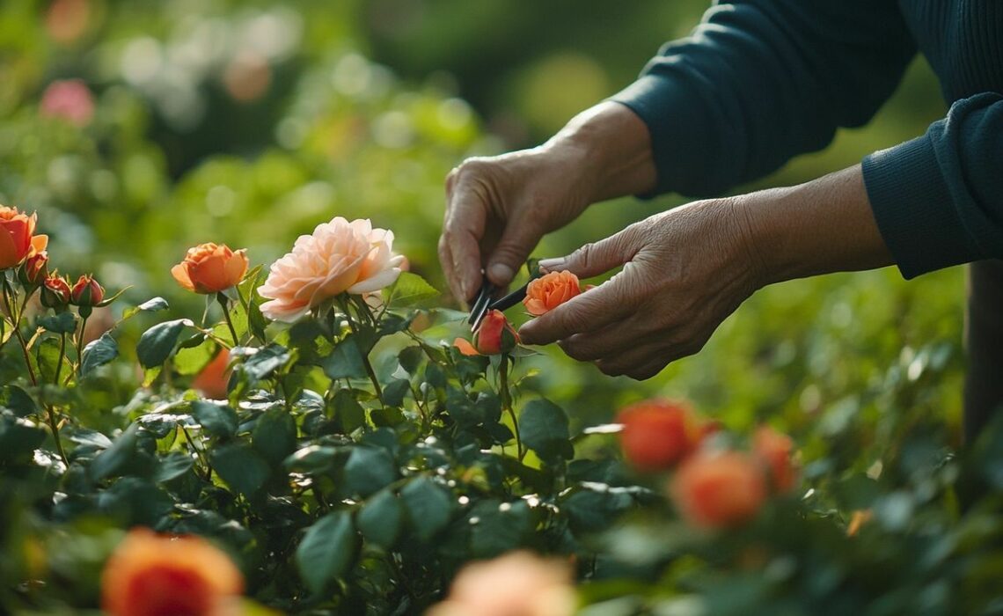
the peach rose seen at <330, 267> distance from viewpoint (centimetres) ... 91.0
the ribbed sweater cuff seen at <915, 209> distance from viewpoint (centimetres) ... 97.2
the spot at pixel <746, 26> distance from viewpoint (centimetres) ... 129.4
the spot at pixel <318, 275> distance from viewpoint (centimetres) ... 91.2
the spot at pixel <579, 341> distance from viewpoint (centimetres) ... 104.1
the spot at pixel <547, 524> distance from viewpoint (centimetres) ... 88.9
